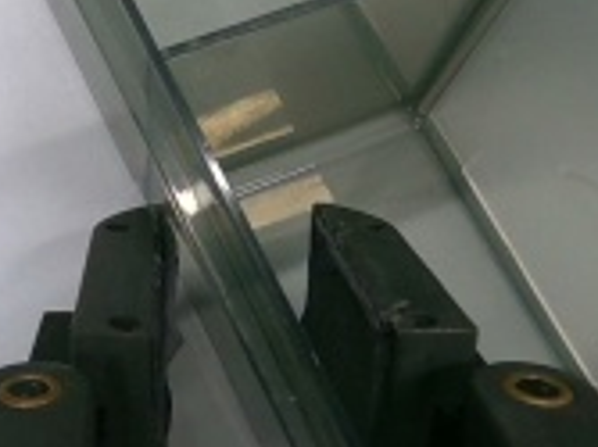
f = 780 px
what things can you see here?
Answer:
there are two black gripper jaws, clear glass-like panels, some tan patches and grey surfaces.
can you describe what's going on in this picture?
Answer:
two black gripper jaws are on either side of the edge of a clear, glass-like panel, with grey surfaces and some tan patches beyond.
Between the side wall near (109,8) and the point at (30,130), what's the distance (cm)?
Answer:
4.2
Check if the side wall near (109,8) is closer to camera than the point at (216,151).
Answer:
Yes
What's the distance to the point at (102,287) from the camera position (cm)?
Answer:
7.4
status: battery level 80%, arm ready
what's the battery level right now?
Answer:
80%
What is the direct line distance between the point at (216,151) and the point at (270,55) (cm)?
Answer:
2.3
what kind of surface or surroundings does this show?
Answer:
it shows smooth pale grey surfaces with clear, glass-like panels.
